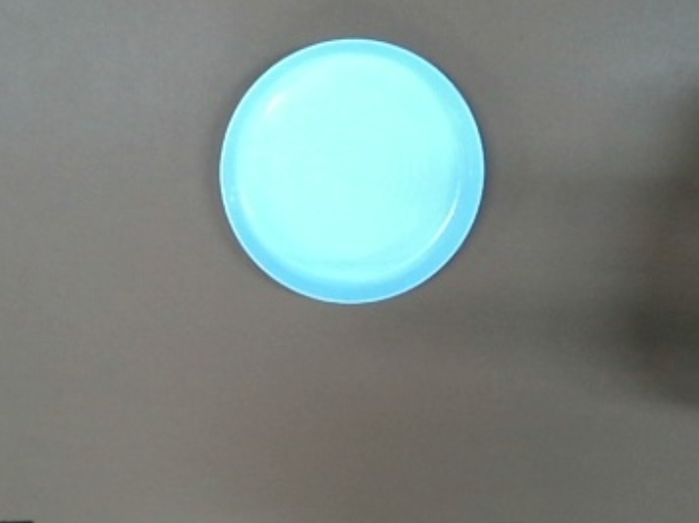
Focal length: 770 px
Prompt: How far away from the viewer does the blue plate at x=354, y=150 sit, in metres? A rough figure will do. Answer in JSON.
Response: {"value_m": 0.55}

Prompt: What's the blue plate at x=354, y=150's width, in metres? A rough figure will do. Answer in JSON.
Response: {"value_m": 0.19}

